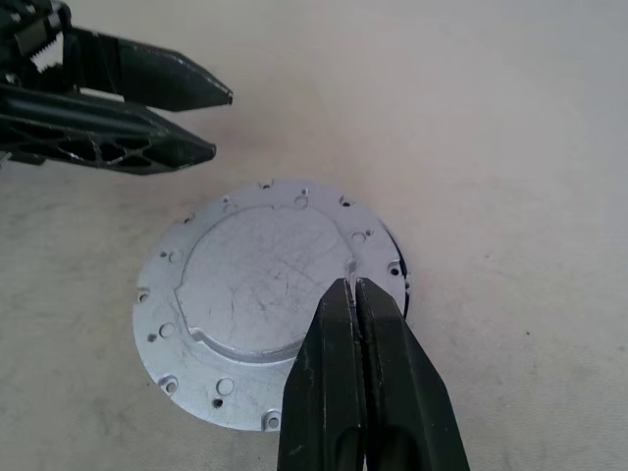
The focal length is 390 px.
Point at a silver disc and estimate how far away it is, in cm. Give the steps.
Position in the image: (234, 280)
Edge pixels: (161, 387), (359, 203)
Apparent span = √((359 − 161)² + (387 − 203)²) = 270 px
Physical span ≈ 9.3 cm
Distance from the camera = focal length × physical span / apparent span = 390 × 9.3 / 270 = 13.4 cm
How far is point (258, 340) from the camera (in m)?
0.12
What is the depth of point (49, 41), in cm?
14.4
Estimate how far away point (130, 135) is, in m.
0.12
